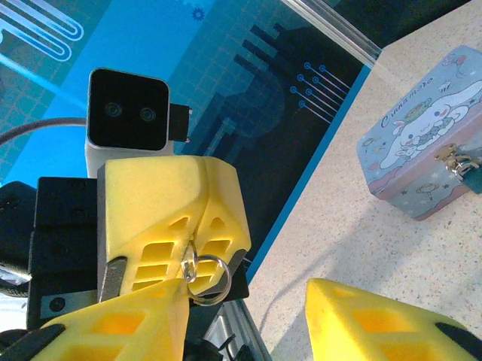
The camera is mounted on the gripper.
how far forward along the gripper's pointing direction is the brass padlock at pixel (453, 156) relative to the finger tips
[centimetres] 21.6
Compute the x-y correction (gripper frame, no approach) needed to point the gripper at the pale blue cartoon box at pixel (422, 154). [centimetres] 19.0 to the right, 3.8 down
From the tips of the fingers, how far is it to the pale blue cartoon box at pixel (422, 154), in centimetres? 29.8
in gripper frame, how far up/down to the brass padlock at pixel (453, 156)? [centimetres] 3.7 down
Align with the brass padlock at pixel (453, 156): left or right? right
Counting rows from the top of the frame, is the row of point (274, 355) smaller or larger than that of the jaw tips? larger
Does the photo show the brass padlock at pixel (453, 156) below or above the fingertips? above
